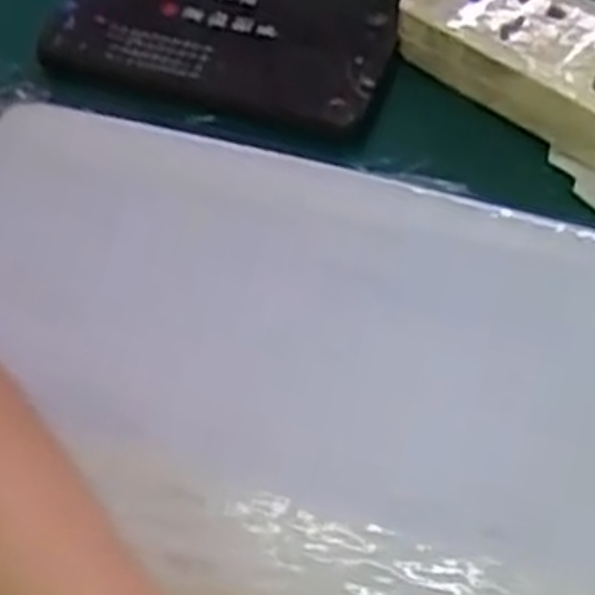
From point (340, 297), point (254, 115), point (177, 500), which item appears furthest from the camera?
point (254, 115)

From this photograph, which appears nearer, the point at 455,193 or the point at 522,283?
the point at 522,283

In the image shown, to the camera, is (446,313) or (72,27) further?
(72,27)

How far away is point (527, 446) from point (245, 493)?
99 mm

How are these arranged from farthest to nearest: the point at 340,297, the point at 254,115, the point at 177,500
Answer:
the point at 254,115, the point at 340,297, the point at 177,500

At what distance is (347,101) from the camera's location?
462mm

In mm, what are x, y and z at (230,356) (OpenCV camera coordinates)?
(-24, 22, 405)

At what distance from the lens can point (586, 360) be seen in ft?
1.241

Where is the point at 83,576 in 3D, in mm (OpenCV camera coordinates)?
(-63, 83, 324)

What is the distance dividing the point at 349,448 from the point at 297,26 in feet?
0.680

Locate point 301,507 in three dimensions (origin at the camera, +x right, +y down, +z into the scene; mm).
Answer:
(1, 72, 368)

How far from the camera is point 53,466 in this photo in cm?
35.3

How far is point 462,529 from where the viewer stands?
1.170 feet

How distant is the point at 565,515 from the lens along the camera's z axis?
13.97 inches

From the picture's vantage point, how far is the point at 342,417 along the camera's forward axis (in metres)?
0.385

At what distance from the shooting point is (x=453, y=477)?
0.365m

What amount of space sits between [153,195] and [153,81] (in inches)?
2.32

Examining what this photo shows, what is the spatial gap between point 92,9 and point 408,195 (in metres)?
0.181

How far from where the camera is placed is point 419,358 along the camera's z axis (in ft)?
1.283

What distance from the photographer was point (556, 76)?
430mm

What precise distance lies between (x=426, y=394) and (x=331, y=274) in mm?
63

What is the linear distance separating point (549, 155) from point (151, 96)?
174mm
